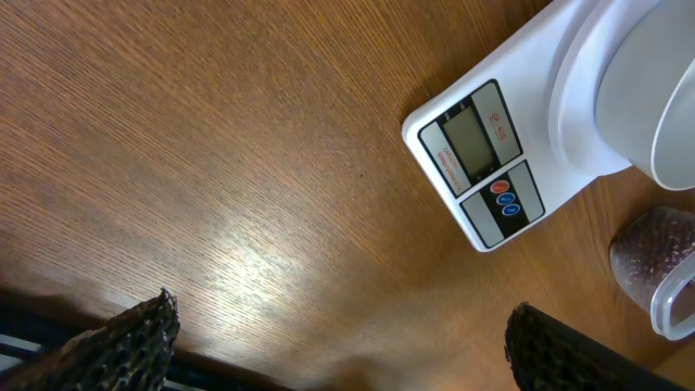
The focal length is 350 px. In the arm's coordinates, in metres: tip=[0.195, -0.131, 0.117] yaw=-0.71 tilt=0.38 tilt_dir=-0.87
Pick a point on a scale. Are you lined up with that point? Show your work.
Scale: at (510, 150)
Going straight down, the gripper lands at: (262, 148)
Error right in the image ≈ 0.161 m
Error up in the image ≈ -0.013 m
Image right, in the arm's axes = (cos(yaw), sin(yaw)) = (cos(-0.71), sin(-0.71)) = (0.758, -0.652)
Image up, in the arm's axes = (-sin(yaw), cos(yaw)) = (0.652, 0.758)
Move = error right × image right + error up × image up = 0.161 × (0.758, -0.652) + (-0.013) × (0.652, 0.758) = (0.114, -0.115) m
Goal = tip + move = (0.195, -0.131) + (0.114, -0.115) = (0.309, -0.246) m
Length of the move = √(0.114² + (-0.115)²) = 0.162 m
Lined up (within 0.02 m)? 0.162 ≥ 0.02, so no
